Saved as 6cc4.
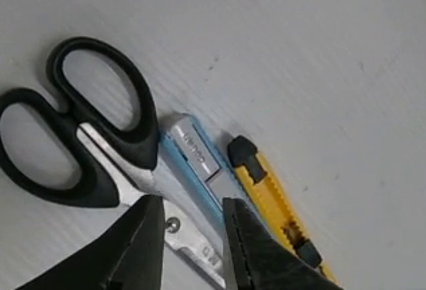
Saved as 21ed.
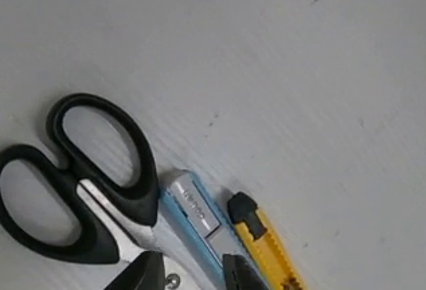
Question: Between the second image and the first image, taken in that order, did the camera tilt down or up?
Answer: down

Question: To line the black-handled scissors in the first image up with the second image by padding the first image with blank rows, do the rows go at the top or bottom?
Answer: top

